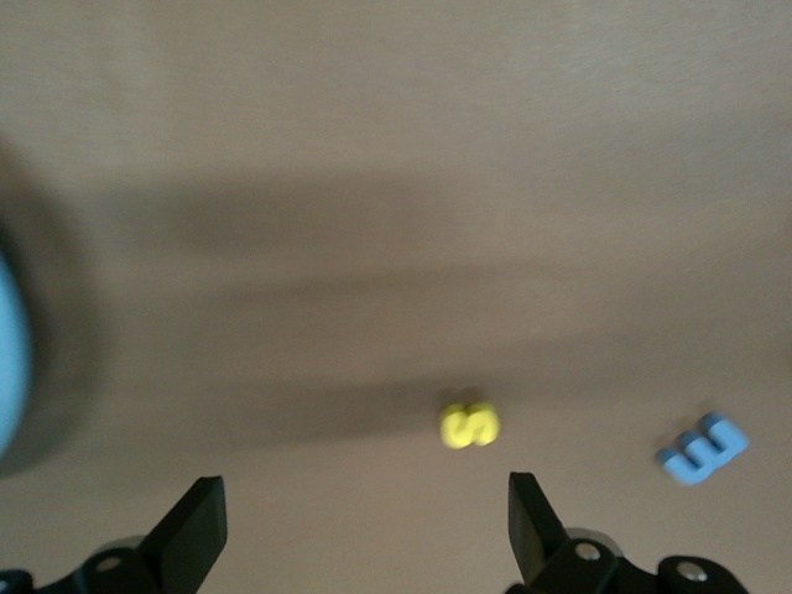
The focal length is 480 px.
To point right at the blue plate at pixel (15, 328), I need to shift 142 mm left and 50 mm up.
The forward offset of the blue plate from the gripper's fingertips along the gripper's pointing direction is 28 mm.
